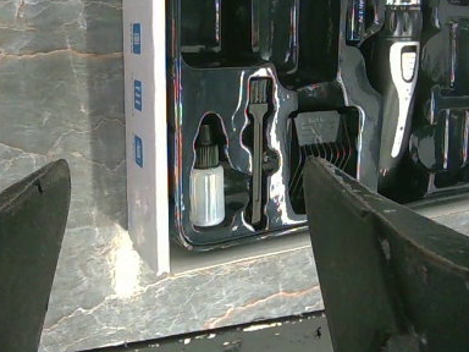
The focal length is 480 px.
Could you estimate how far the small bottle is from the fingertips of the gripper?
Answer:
0.106m.
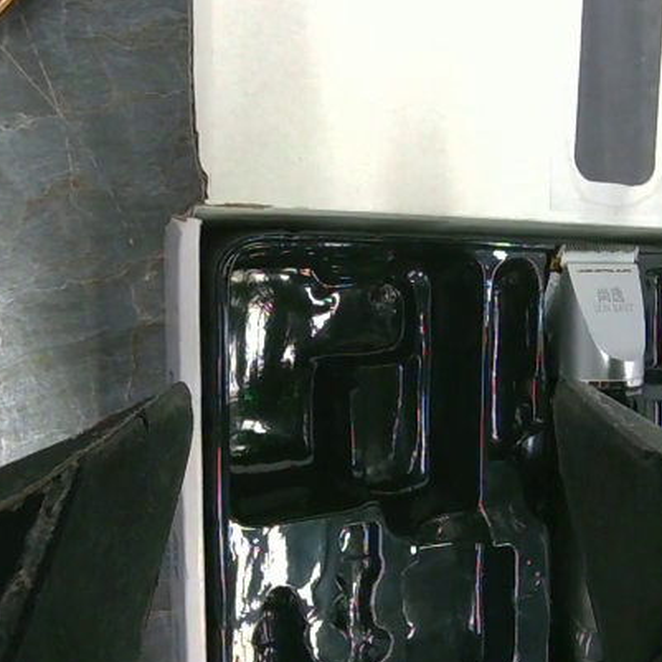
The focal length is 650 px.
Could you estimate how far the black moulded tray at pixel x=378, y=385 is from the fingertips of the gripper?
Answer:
0.088m.
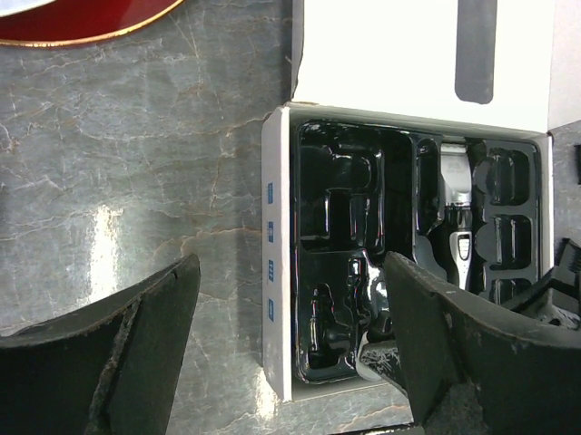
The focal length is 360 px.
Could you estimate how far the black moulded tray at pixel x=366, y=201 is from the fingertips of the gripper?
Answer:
0.182m.
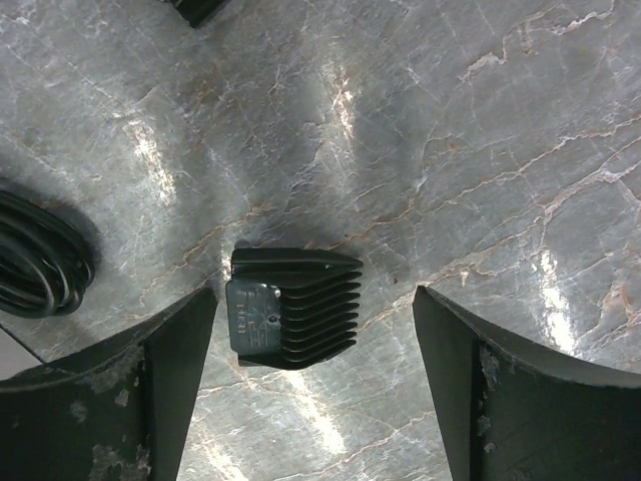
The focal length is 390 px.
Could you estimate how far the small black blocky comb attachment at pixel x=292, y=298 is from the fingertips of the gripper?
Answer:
0.013m.
